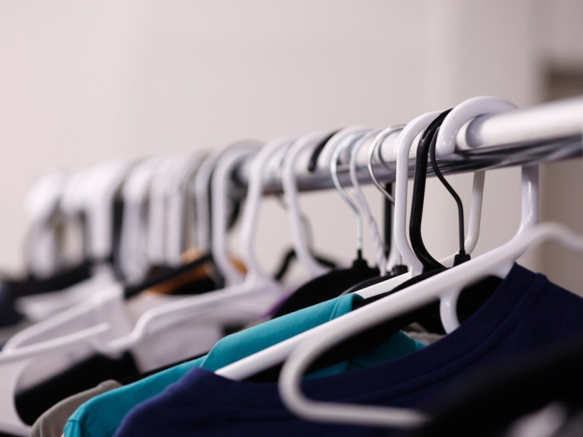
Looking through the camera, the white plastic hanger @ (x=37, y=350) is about 1048 millimeters away.
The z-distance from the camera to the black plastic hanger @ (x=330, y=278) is 978 millimeters.
